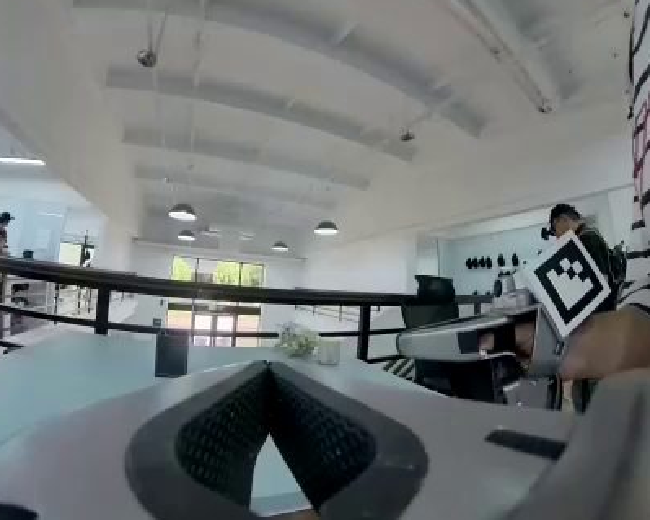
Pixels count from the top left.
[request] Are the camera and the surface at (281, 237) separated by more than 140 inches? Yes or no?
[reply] Yes.
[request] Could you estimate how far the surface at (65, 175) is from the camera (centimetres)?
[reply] 206.0
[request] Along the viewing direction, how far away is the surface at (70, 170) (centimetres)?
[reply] 214.3
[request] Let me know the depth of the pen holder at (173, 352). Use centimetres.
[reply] 58.0
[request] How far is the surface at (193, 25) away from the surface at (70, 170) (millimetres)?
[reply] 2593
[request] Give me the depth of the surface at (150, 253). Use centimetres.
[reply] 544.6
